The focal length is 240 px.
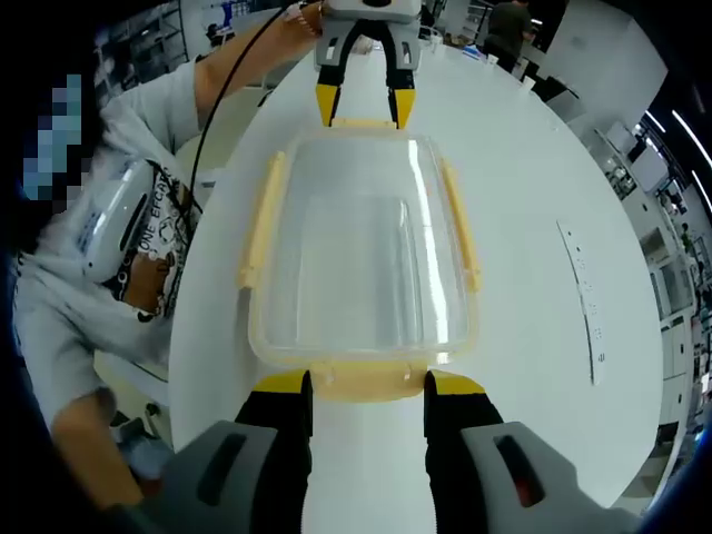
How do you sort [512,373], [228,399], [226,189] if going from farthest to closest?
[226,189]
[512,373]
[228,399]

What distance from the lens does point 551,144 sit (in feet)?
1.586

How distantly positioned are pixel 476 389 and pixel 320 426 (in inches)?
6.07

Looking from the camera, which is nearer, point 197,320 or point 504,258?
point 197,320

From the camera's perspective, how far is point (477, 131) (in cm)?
40.3

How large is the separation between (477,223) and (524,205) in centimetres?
13.0

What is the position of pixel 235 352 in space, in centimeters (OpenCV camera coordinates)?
(-12.7, 7.8, 19.0)

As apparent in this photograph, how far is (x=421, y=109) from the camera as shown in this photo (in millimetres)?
407

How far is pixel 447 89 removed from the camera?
1.636 ft

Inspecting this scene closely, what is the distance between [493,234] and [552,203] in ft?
0.717

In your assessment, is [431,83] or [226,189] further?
[431,83]

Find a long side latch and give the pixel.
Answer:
[263,218]

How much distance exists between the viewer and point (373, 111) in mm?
377

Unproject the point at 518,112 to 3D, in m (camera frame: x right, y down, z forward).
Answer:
(0.512, -0.535, 0.539)

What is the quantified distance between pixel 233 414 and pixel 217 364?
2.03 inches

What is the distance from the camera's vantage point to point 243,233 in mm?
242

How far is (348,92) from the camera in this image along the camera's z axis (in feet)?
1.340

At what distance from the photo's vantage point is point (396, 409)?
18.6cm
